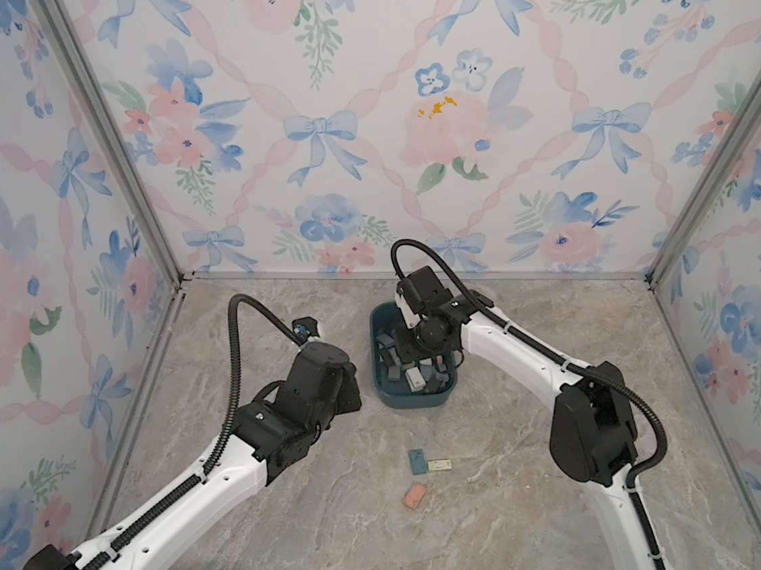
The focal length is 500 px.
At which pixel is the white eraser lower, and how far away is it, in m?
(414, 380), 1.017 m
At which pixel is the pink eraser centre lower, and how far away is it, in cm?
(414, 496), 88.1 cm
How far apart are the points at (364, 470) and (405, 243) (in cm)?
41.9
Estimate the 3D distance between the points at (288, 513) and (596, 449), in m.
0.531
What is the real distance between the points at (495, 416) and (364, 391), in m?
0.264
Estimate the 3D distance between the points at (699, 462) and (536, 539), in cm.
35.4
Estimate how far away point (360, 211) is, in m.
1.123
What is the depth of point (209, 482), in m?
0.495
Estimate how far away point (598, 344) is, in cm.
110.5
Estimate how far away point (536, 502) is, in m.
0.885
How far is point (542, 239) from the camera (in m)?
1.183
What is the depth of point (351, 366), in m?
0.611
